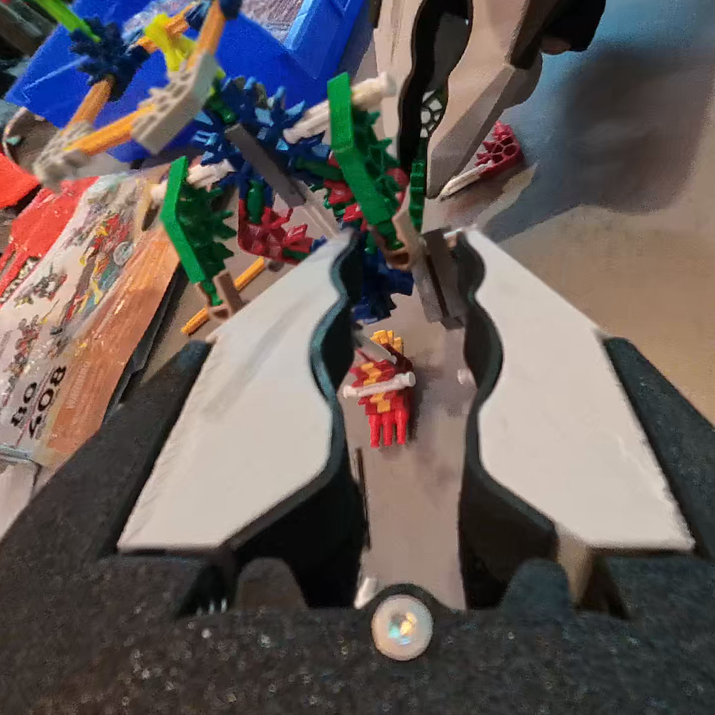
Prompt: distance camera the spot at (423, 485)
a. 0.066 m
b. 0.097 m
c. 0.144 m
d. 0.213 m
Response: d

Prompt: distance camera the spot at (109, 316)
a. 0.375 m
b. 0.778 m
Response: a

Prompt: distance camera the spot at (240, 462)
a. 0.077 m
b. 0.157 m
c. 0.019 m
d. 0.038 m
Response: a

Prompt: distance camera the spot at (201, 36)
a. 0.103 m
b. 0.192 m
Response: a

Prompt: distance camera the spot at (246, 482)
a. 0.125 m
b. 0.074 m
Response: b

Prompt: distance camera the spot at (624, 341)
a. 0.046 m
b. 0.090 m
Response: b

